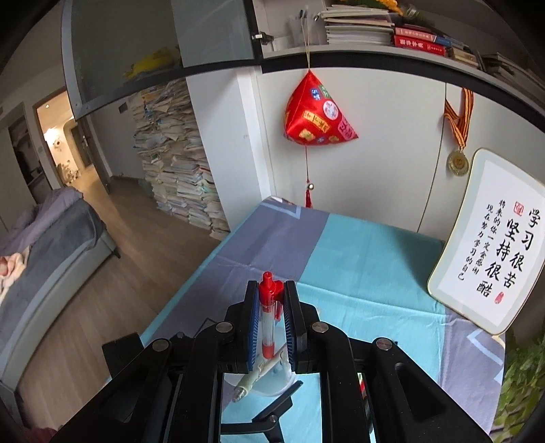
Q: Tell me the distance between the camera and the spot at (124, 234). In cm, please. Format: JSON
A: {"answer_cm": 141.5}
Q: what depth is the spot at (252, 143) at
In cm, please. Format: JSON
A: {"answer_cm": 61.1}
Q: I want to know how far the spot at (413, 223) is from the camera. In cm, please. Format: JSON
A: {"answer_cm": 53.6}
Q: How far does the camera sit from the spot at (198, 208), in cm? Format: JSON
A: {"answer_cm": 119.9}
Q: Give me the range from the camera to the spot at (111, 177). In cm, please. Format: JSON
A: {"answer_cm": 279.1}
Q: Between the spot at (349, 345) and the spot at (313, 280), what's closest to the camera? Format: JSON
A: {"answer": "spot at (349, 345)"}
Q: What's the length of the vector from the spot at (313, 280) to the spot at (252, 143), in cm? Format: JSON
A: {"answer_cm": 47.3}
